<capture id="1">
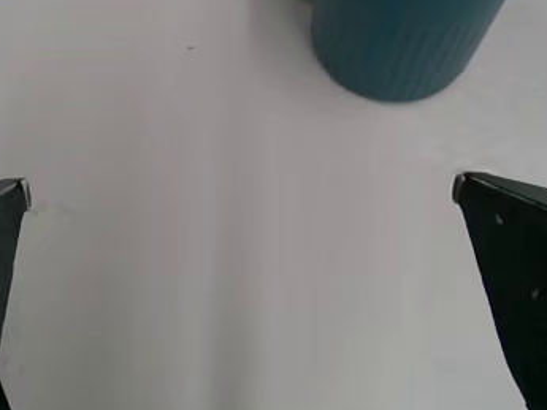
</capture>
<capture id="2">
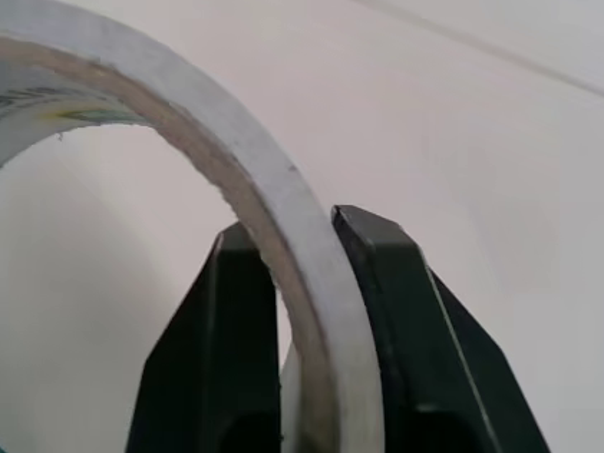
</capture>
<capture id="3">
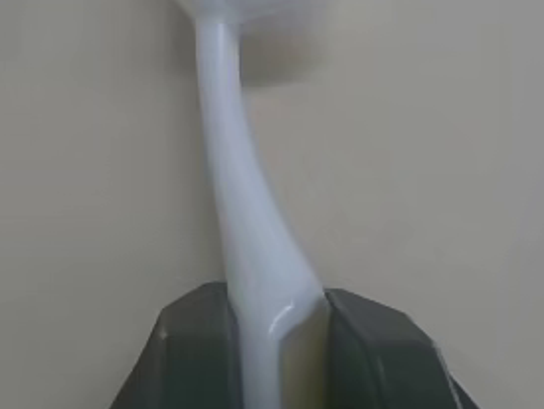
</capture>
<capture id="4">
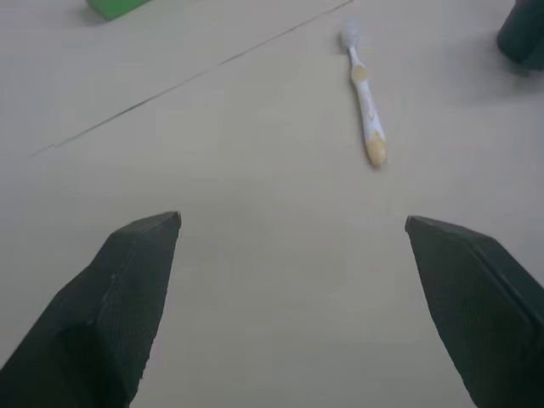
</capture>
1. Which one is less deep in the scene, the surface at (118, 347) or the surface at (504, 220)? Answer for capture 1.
the surface at (504, 220)
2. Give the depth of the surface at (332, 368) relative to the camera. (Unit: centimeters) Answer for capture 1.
22.8 cm
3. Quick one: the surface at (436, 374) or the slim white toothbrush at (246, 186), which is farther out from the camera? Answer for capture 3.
the slim white toothbrush at (246, 186)
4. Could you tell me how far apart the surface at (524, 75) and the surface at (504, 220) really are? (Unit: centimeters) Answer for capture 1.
21.7 cm
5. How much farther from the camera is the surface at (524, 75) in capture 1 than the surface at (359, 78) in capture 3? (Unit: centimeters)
16.5 cm
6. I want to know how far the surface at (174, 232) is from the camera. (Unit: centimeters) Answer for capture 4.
9.6 cm
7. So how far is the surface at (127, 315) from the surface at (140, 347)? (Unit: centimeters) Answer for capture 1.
1.2 cm
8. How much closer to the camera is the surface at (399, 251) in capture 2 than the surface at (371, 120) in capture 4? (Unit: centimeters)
21.2 cm
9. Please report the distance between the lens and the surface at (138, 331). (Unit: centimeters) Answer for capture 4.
6.9 cm
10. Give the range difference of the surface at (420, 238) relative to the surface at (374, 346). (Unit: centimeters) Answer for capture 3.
3.6 cm
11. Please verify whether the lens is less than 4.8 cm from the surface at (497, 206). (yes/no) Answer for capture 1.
no
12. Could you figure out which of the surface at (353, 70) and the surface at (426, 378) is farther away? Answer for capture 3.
the surface at (353, 70)
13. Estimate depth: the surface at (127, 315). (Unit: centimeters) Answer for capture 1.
23.0 cm
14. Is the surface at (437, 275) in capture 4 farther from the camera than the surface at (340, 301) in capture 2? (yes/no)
yes
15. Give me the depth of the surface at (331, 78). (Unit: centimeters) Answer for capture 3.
12.1 cm
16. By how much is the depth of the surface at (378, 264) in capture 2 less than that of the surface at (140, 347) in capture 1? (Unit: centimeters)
16.0 cm
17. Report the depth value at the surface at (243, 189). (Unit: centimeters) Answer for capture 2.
6.1 cm
